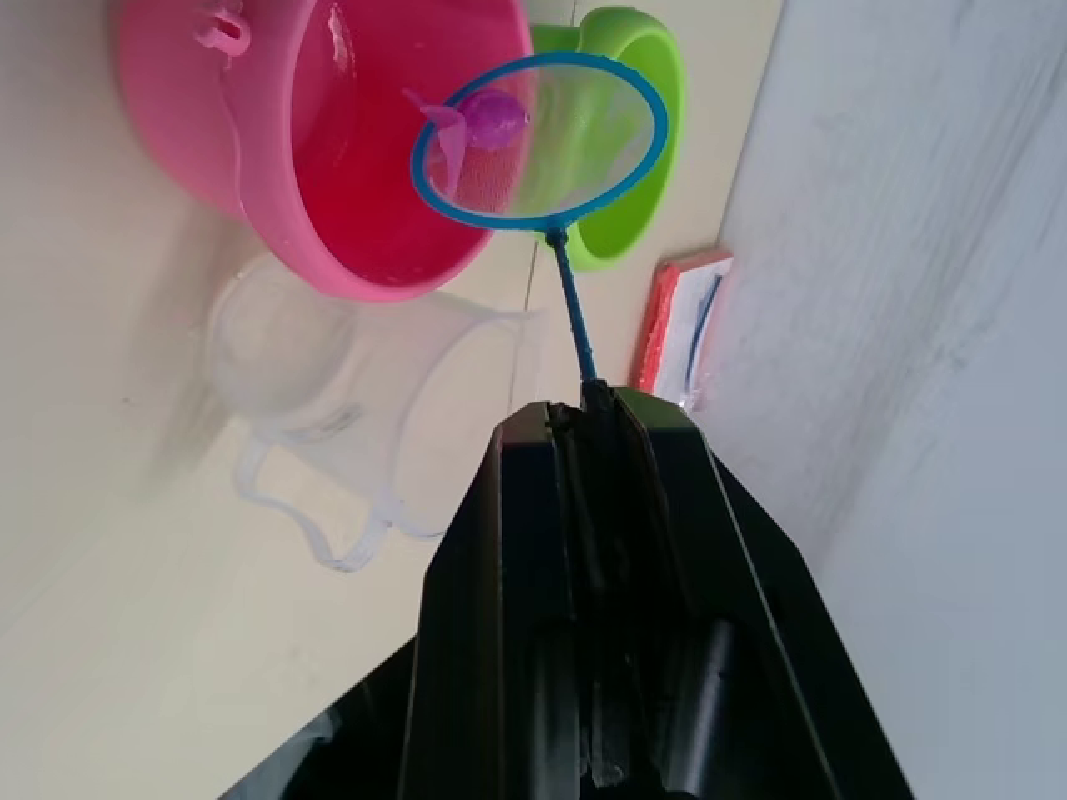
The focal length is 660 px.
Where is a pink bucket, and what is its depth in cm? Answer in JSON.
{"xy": [272, 107], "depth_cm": 14.5}
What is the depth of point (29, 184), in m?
0.19
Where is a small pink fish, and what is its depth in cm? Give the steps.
Pixel: (490, 117)
Edges: (438, 139), (521, 105)
Span in the image = √((521 − 438)² + (139 − 105)²) = 90 px
Actual span ≈ 2.7 cm
Depth = focal length × actual span ÷ span in the image = 660 × 2.7 ÷ 90 = 19.8 cm
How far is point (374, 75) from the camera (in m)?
0.24
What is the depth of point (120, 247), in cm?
21.7
